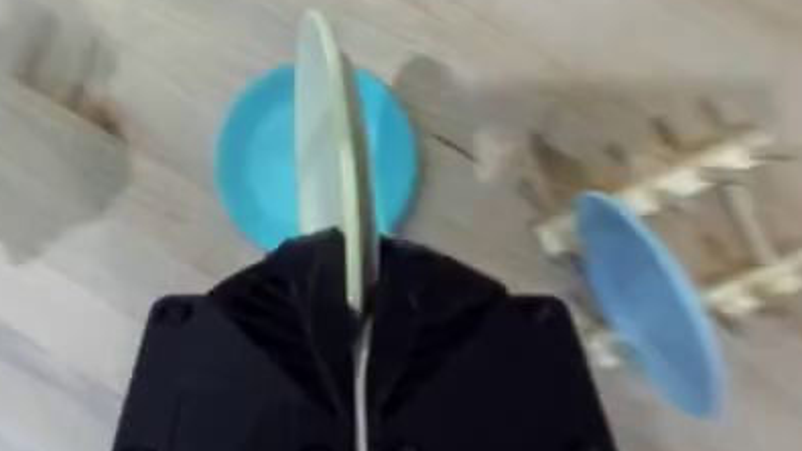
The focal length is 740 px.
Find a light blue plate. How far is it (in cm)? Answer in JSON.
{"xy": [652, 307], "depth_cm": 33.8}
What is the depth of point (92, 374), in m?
0.451
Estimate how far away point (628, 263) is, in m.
0.344
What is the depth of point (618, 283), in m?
0.371
